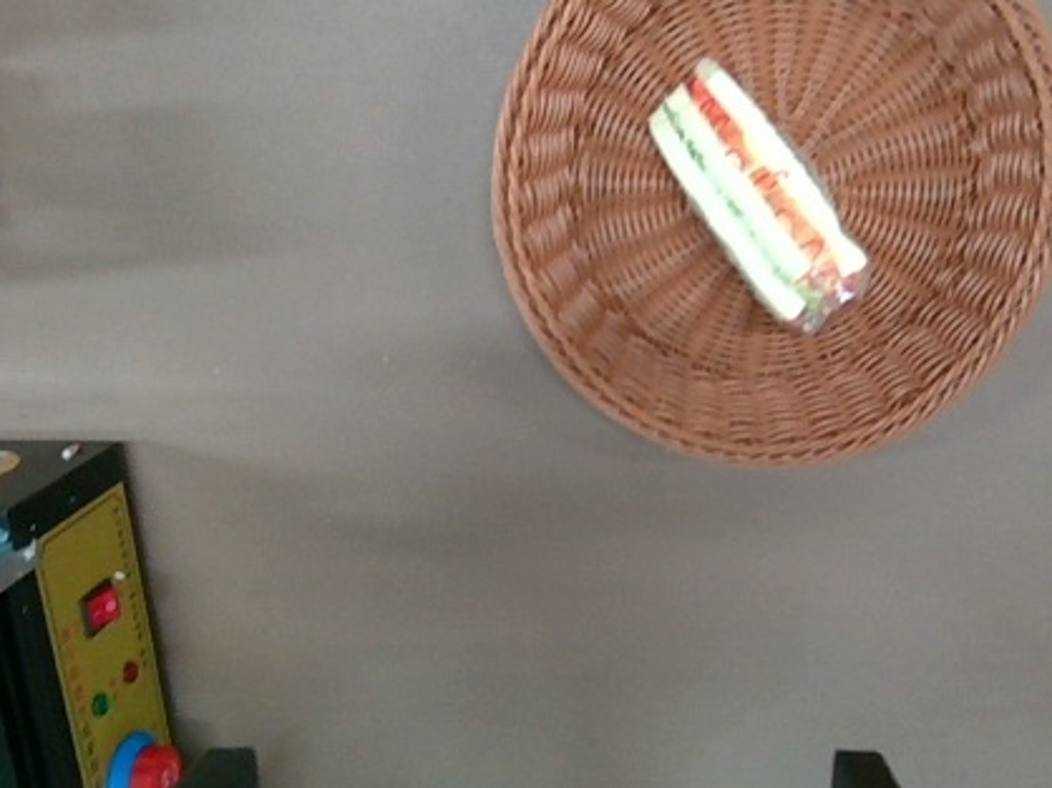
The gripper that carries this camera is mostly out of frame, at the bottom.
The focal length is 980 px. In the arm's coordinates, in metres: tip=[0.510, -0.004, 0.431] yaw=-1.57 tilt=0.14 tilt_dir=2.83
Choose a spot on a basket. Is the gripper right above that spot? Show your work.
Basket: at (597, 303)
Going straight down, the gripper lands at: (631, 329)
Gap right in the image ≈ -0.019 m
Gap up in the image ≈ 0.015 m
Image right, in the arm's axes = (cos(yaw), sin(yaw)) = (cos(-1.57), sin(-1.57)) = (0.001, -1.000)
Image up, in the arm's axes = (-sin(yaw), cos(yaw)) = (1.000, 0.001)
Move = gap right × image right + gap up × image up = -0.019 × (0.001, -1.000) + 0.015 × (1.000, 0.001) = (0.015, 0.019) m
New position = tip + move = (0.510, -0.004) + (0.015, 0.019) = (0.525, 0.015) m
Length of the move = √(0.015² + 0.019²) = 0.024 m
Lined up (within 0.02 m)? 0.024 ≥ 0.02, so no
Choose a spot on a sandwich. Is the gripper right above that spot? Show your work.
Sandwich: at (758, 197)
Going straight down, the gripper lands at: (631, 329)
Gap right in the image ≈ 0.063 m
Gap up in the image ≈ 0.077 m
Image right, in the arm's axes = (cos(yaw), sin(yaw)) = (cos(-1.57), sin(-1.57)) = (0.001, -1.000)
Image up, in the arm's axes = (-sin(yaw), cos(yaw)) = (1.000, 0.001)
Move = gap right × image right + gap up × image up = 0.063 × (0.001, -1.000) + 0.077 × (1.000, 0.001) = (0.077, -0.063) m
New position = tip + move = (0.510, -0.004) + (0.077, -0.063) = (0.587, -0.067) m
Length of the move = √(0.077² + (-0.063)²) = 0.099 m
Lined up (within 0.02 m)? 0.099 ≥ 0.02, so no
